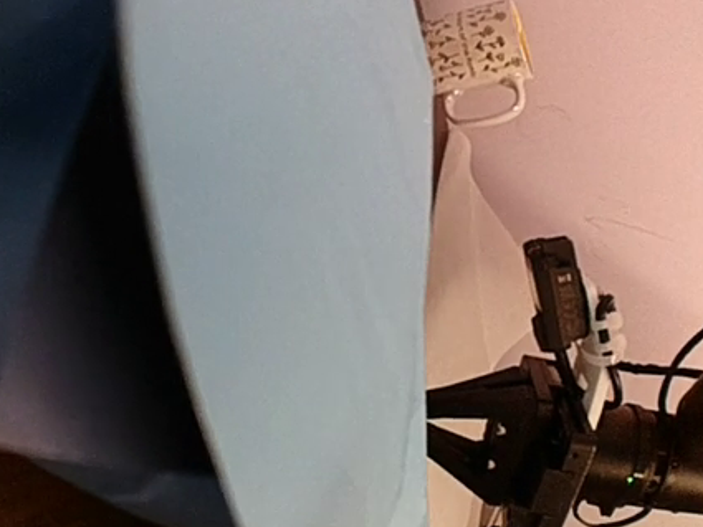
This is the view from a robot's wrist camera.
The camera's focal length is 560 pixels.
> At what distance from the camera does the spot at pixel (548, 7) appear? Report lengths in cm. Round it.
About 66 cm.
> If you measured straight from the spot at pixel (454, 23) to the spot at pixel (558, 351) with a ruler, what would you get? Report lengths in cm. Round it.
About 40 cm.
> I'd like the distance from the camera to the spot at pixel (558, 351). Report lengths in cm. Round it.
About 26 cm.
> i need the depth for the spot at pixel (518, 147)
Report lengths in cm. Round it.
About 70 cm.
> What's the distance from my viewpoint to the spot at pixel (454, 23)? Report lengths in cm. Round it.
About 54 cm.
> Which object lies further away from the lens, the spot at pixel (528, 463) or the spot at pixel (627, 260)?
The spot at pixel (627, 260).
